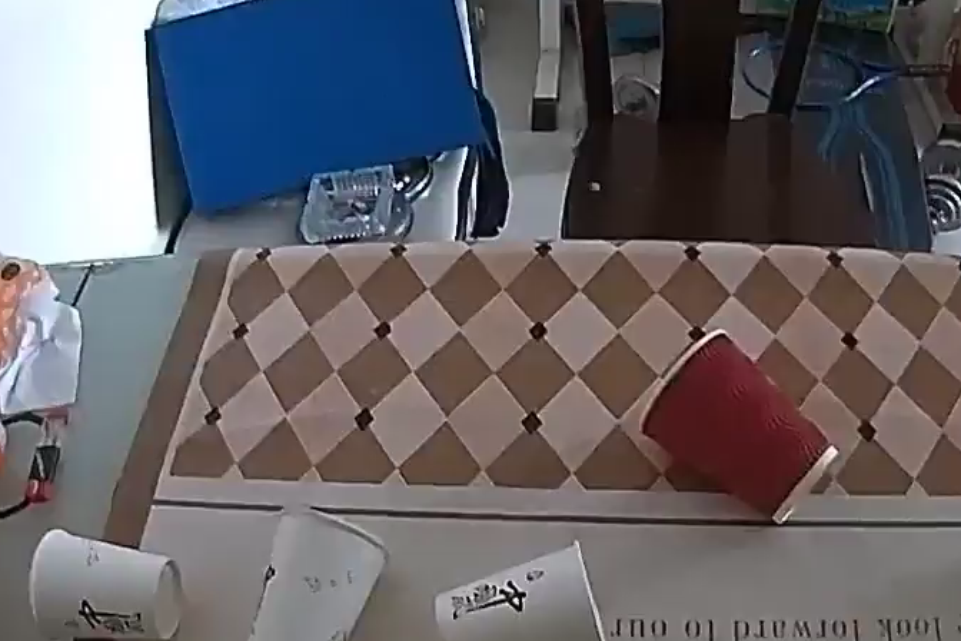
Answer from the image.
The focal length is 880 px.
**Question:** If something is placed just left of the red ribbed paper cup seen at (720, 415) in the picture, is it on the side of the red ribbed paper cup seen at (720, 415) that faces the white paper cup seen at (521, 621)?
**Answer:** yes

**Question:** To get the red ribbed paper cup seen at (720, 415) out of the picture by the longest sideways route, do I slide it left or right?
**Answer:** left

